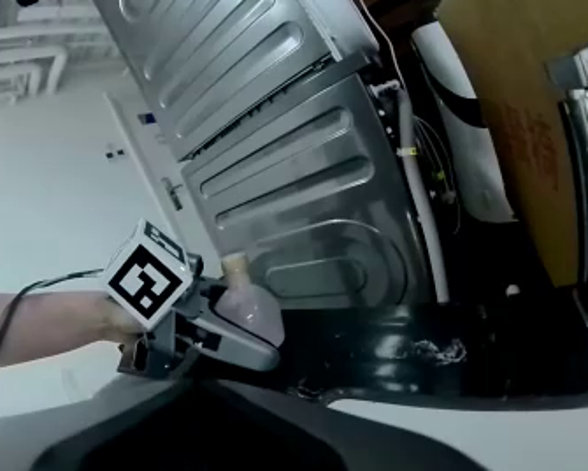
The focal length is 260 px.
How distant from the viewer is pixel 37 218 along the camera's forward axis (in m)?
1.204

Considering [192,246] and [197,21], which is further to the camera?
[192,246]

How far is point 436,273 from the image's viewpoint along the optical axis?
1.681 feet

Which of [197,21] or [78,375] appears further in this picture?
[78,375]

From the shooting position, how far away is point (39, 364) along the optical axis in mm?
995

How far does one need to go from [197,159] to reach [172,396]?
639 mm

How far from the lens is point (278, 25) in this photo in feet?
1.402

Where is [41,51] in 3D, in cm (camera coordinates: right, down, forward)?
(-155.4, -129.9, 101.4)

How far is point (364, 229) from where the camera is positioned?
53.8 centimetres

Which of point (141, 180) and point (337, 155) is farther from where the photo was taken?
point (141, 180)

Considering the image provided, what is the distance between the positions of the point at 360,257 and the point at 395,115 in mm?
278

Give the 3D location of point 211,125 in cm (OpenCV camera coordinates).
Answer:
(-17.9, -25.9, 57.0)

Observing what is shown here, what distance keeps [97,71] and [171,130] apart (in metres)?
2.166

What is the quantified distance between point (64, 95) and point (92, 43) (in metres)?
0.504

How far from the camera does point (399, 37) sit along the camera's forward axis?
5.823ft

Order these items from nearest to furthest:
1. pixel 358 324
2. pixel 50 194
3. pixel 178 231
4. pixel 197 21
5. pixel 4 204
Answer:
pixel 358 324 → pixel 197 21 → pixel 4 204 → pixel 50 194 → pixel 178 231

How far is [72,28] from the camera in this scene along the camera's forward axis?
1070 millimetres

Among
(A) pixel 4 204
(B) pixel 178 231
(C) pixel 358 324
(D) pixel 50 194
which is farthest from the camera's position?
(B) pixel 178 231

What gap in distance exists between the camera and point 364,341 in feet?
0.823

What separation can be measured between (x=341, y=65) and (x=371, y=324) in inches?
15.93

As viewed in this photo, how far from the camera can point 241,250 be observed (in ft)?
2.292

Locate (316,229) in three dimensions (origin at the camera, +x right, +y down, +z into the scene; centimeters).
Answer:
(4.9, -1.3, 57.9)

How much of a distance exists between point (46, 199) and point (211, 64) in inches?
66.30
